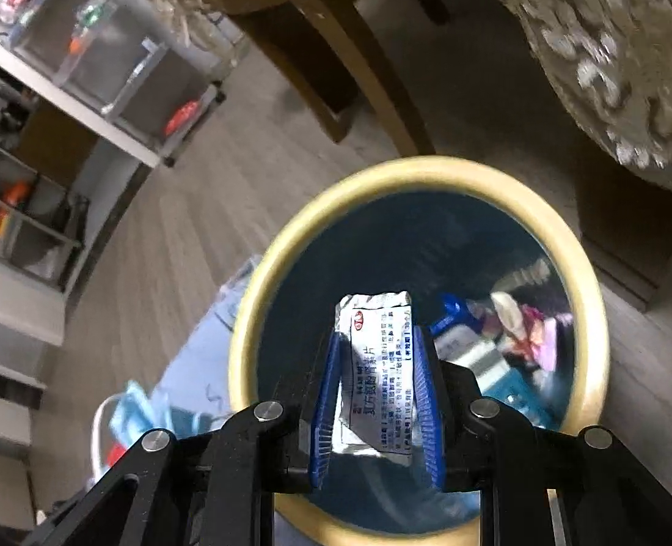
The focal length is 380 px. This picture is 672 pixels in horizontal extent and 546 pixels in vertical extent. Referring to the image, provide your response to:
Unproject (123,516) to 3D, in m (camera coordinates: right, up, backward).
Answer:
(-0.046, -0.051, -0.057)

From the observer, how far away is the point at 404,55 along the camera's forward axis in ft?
2.365

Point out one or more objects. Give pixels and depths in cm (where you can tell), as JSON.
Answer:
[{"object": "silver packet", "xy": [378, 381], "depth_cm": 11.8}, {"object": "blue mask", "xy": [140, 417]}, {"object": "open bin", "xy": [268, 289], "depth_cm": 30.0}]

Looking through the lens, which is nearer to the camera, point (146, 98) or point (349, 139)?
point (349, 139)

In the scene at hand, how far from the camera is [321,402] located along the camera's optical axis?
0.295 ft

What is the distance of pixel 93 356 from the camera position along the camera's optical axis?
47.95 inches

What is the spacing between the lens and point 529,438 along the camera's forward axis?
0.066 meters

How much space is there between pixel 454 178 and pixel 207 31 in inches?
25.27

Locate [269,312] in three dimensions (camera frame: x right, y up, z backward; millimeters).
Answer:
(-55, -32, -302)

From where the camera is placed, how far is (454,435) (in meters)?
0.076

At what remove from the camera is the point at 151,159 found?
138.9cm

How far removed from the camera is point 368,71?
1.072 ft

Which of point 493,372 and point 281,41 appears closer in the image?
point 493,372

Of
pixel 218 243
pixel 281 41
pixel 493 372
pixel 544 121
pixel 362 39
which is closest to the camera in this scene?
pixel 362 39

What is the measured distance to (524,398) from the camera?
1.032ft

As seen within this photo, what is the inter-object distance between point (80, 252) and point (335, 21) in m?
2.191

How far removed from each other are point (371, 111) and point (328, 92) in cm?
9.7

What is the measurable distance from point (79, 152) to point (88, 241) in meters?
1.475
